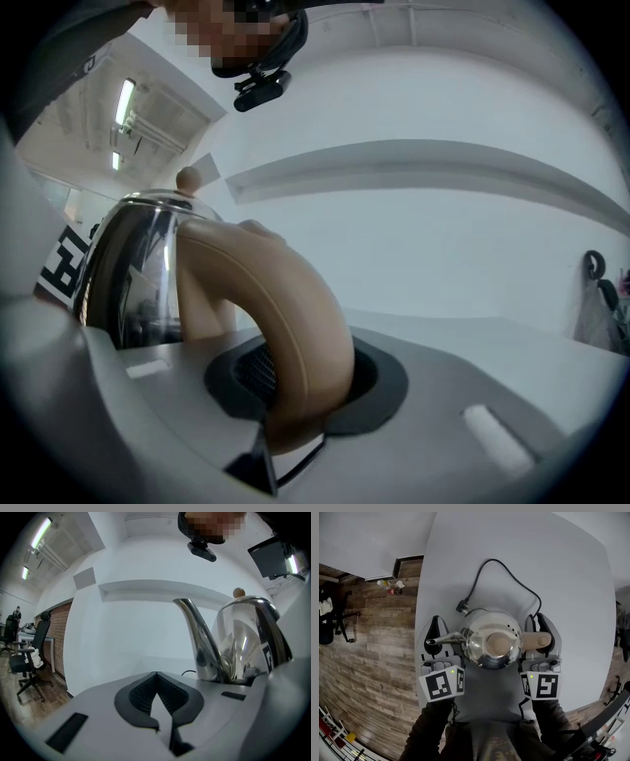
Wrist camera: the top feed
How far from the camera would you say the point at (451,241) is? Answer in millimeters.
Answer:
515
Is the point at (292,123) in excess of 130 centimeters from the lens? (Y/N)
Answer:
N.
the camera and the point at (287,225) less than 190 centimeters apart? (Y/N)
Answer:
Y.
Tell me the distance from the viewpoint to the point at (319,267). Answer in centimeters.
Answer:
74.4
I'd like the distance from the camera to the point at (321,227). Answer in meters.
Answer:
0.768
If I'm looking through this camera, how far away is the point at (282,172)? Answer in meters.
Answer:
0.865
